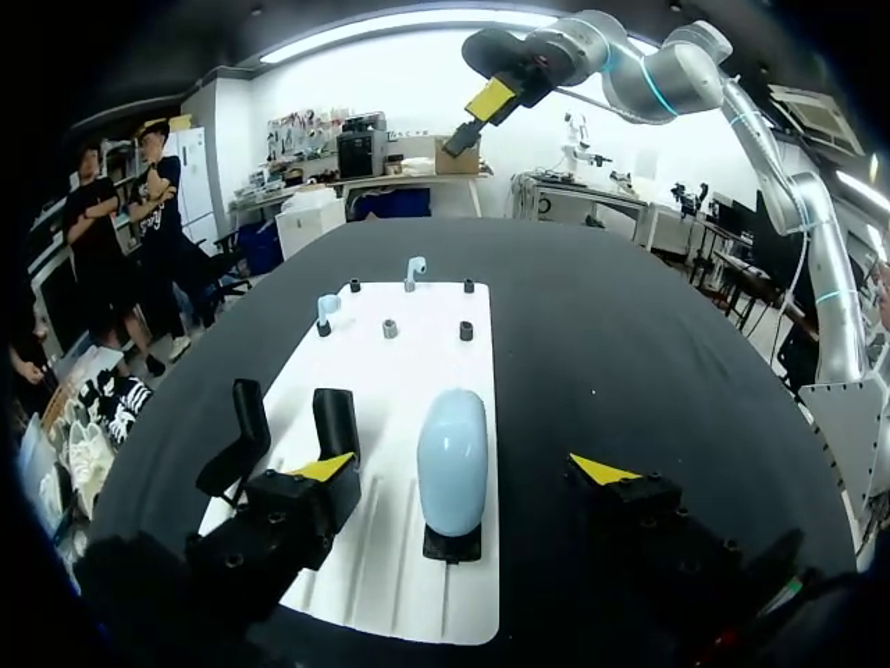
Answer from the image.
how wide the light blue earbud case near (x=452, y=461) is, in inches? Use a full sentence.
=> To grasp the light blue earbud case near (x=452, y=461), the gripper must open about 0.9in.
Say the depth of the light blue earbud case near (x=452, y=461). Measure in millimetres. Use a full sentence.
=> The estimated depth of the light blue earbud case near (x=452, y=461) from the camera is 88mm.
